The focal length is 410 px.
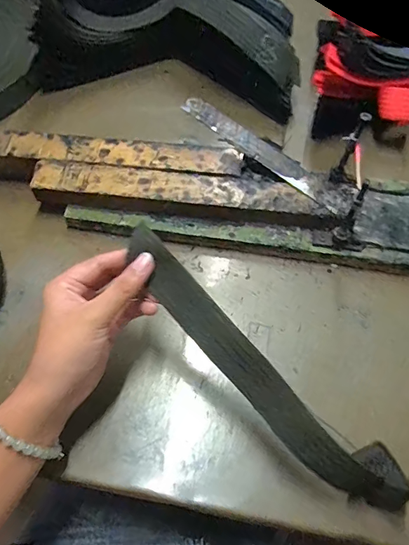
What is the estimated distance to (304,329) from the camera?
38.9cm

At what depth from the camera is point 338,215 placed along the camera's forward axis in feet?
1.324

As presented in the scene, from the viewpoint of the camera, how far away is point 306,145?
20.04 inches

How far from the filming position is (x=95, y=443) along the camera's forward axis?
13.00 inches

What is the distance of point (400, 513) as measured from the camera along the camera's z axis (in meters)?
0.311

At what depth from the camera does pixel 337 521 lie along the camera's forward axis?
0.308m

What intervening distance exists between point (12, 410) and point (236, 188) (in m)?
0.286

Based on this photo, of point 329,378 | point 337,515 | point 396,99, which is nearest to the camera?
point 337,515

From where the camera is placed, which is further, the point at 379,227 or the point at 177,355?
the point at 379,227

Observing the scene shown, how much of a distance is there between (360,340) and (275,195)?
164mm

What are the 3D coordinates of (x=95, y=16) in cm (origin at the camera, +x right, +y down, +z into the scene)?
(-14.5, -33.6, 56.4)

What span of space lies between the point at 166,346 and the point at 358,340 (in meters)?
0.181

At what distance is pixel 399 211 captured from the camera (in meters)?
0.440

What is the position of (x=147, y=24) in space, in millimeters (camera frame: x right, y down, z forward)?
(-73, -311, 541)

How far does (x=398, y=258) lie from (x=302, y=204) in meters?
0.108

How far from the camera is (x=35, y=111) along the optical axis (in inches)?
20.80

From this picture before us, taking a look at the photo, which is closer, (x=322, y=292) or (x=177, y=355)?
(x=177, y=355)

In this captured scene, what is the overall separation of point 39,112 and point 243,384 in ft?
1.448

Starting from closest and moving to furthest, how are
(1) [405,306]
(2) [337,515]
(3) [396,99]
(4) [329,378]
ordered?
(2) [337,515]
(4) [329,378]
(1) [405,306]
(3) [396,99]

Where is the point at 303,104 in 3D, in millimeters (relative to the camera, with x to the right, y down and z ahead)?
(125, -211, 538)

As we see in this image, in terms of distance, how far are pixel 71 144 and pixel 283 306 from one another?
27.9cm

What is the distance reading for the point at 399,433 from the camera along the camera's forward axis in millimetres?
340

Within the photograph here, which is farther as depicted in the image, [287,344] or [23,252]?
[23,252]
